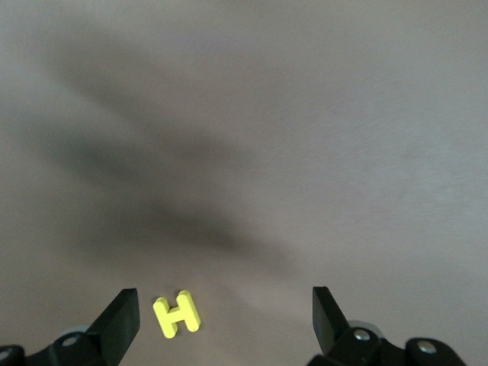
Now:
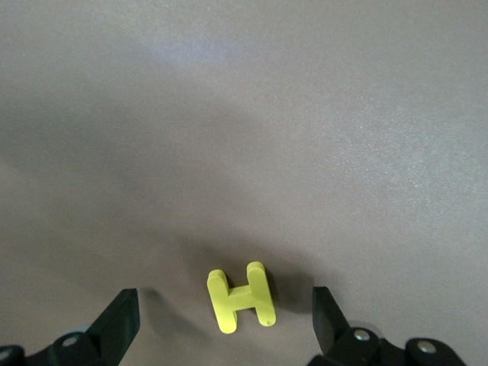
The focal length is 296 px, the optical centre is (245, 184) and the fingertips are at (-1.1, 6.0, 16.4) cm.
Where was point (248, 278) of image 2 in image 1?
[179, 302]
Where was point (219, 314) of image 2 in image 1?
[163, 325]
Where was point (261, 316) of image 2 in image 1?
[189, 325]
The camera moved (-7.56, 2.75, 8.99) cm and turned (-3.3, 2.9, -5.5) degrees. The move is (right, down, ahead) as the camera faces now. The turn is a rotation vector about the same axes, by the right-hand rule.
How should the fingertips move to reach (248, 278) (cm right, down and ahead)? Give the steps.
Match in image 1: (179, 302)
Lens distortion: small
Corrected for the turn = (179, 302) rotated by (3.3, -2.9, 5.5) degrees = (154, 277)
Shift in x = 154 - 248 = -94 px
Pixels from centre = 154 - 245 = -91 px
Depth = (focal length * move right - pixels from centre * move ahead) / shift = (296 * (-7.56) - (-91) * 8.99) / (-94) = (-2237.76 - (-818.09)) / (-94) = -1419.67 / (-94) = 15.1 cm
Right of the camera = (x - centre x) * depth / focal length = (248 - 245) * 15.1 / 296 = 0.2 cm
Down from the camera = (y - centre y) * depth / focal length = (278 - 184) * 15.1 / 296 = 4.8 cm
Offset = (right, down, depth) - fingertips = (0.2, 4.8, 15.1) - (-1.1, 6.0, 16.4) = (1.3, -1.2, -1.3) cm
Between the fingers? maybe
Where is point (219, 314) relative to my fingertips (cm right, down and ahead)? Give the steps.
Match in image 1: (163, 325)
Lens distortion: small
Corrected for the turn = (163, 325) rotated by (3.3, -2.9, 5.5) degrees = (137, 298)
Shift in x = 137 - 219 = -82 px
Pixels from centre = 137 - 245 = -108 px
Depth = (focal length * move right - pixels from centre * move ahead) / shift = (296 * (-7.56) - (-108) * 8.99) / (-82) = (-2237.76 - (-970.92)) / (-82) = -1266.84 / (-82) = 15.4 cm
Right of the camera = (x - centre x) * depth / focal length = (219 - 245) * 15.4 / 296 = -1.4 cm
Down from the camera = (y - centre y) * depth / focal length = (314 - 184) * 15.4 / 296 = 6.8 cm
Offset = (right, down, depth) - fingertips = (-1.4, 6.8, 15.4) - (-1.1, 6.0, 16.4) = (-0.3, 0.8, -1.0) cm
Between the fingers? yes
